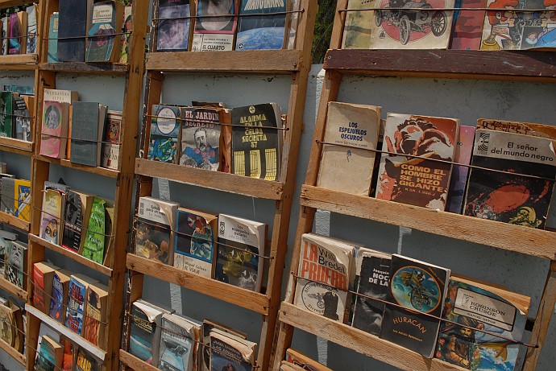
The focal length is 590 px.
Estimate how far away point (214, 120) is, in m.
1.33
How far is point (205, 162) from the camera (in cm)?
135.5
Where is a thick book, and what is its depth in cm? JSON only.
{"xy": [414, 304], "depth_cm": 109.8}
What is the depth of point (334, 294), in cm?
117.9
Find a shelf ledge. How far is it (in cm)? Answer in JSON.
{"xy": [211, 179], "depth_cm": 132.5}
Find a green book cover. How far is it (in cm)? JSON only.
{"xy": [95, 232], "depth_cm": 156.3}
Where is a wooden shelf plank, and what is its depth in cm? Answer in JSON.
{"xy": [226, 62], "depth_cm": 131.5}
